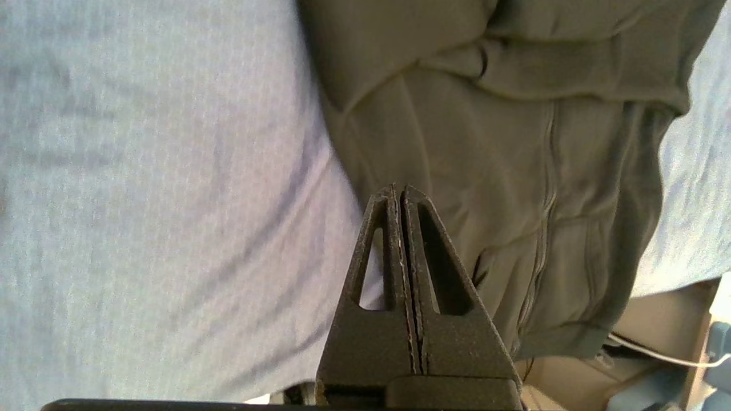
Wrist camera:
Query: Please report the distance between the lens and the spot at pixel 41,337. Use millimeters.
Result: 212 millimetres
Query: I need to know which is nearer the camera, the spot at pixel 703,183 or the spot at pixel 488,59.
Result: the spot at pixel 488,59
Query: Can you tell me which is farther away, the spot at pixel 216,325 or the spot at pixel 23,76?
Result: the spot at pixel 216,325
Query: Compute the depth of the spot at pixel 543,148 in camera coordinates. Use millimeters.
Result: 374 millimetres
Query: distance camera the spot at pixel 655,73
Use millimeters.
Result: 406 millimetres
